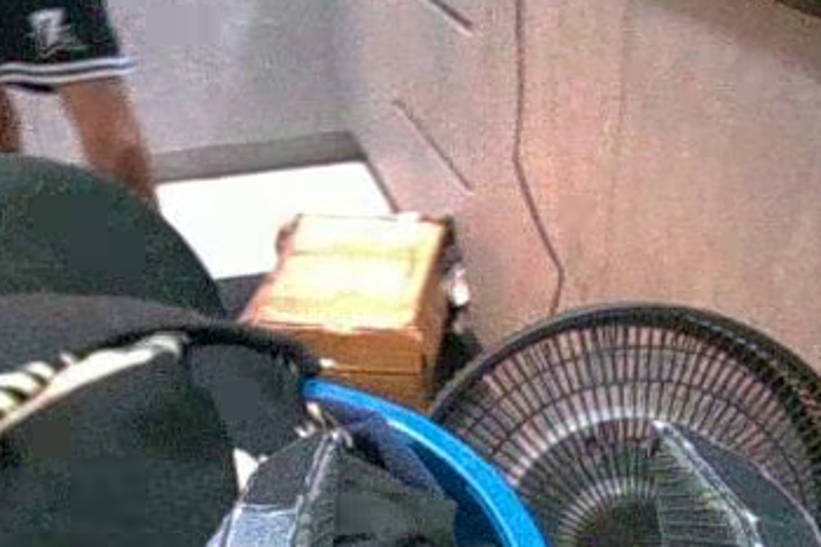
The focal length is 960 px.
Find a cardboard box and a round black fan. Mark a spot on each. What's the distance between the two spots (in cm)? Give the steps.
Cardboard box: pixel (353, 287), depth ≈ 129.2 cm
Round black fan: pixel (561, 404), depth ≈ 61.8 cm
Difference in the image plane ≈ 19.3 cm
Depth difference = 129.2 − 61.8 = 67.4 cm
Straight-line distance = √(difference in the image plane² + depth difference²) = √(19.3² + 67.4²) = 70.1 cm
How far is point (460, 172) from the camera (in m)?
1.323
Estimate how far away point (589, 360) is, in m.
0.616
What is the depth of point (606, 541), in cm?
61.6
